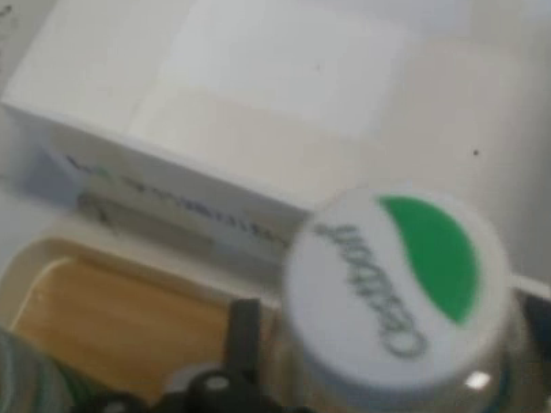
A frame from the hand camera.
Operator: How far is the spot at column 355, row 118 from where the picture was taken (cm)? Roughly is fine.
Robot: The spot at column 355, row 118 sits about 34 cm away.
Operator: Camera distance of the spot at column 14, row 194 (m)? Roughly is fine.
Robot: 0.35 m from the camera.
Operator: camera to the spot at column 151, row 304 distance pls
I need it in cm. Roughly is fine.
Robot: The camera is 32 cm from the spot at column 151, row 304.
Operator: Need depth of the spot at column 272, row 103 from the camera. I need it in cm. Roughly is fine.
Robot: Estimated at 35 cm.
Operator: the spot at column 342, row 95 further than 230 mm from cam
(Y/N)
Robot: Y.
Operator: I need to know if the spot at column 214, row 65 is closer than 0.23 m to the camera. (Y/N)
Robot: N.
